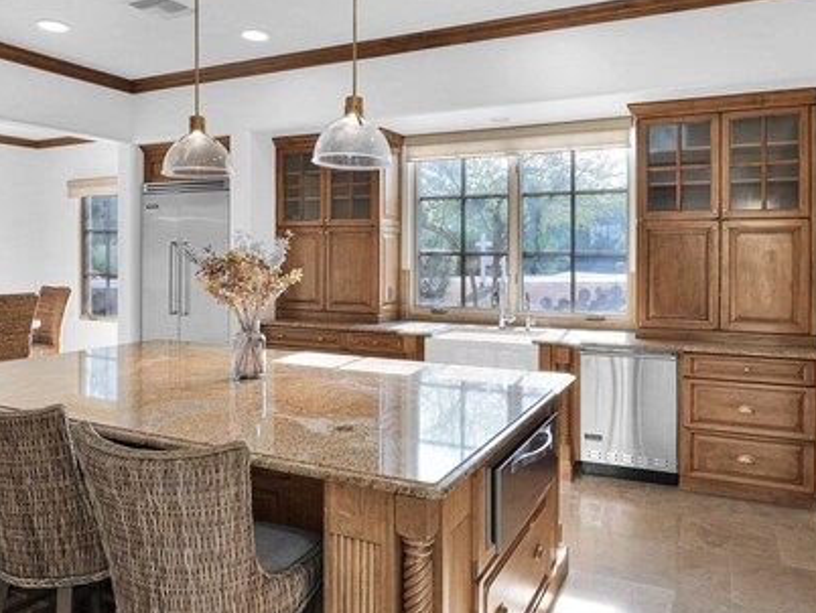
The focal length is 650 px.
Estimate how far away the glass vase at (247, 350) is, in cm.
281.4
